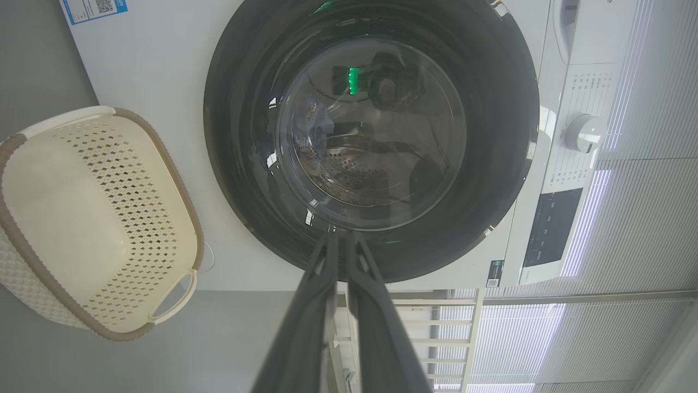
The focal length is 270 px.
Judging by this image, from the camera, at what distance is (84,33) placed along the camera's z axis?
1.292 feet

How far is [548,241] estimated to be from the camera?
1.671ft

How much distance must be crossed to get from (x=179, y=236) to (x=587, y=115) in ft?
2.408

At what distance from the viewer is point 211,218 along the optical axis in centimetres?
50.5

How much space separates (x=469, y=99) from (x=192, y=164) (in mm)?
470

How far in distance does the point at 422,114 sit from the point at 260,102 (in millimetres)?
258

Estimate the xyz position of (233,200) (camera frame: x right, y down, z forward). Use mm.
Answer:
(-198, -13, 449)

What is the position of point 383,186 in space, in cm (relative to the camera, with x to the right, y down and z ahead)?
(6.0, -3.9, 48.8)

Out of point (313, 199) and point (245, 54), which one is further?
point (313, 199)

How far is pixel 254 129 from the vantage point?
1.391 feet

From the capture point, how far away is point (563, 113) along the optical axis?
413mm

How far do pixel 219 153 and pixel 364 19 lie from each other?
29.5 centimetres

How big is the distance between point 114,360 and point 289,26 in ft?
2.107

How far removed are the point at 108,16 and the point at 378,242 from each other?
1.871 ft

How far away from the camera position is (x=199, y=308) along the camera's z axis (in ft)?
2.341

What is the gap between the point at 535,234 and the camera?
498 millimetres

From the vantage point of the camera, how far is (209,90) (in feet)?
1.283

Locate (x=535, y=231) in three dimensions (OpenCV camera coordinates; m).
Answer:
(0.349, 0.043, 0.495)

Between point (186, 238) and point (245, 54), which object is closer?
point (245, 54)

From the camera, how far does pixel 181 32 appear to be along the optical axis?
1.258 ft
